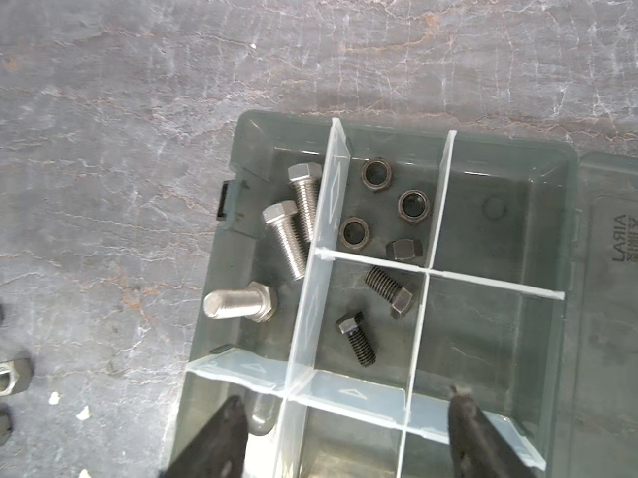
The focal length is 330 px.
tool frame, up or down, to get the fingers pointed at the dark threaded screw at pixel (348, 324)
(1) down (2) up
(1)
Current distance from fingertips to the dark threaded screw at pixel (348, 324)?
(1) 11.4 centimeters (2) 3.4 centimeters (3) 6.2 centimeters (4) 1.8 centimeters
(1)
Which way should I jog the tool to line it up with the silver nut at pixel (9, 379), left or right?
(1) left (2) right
(1)
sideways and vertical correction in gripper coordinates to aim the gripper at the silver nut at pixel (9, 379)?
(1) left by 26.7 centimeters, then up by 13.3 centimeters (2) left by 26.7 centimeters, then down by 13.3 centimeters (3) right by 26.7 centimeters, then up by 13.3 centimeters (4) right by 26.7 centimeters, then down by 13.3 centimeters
(2)
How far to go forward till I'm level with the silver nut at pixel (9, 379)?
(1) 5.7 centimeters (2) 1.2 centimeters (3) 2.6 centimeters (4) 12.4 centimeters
(4)
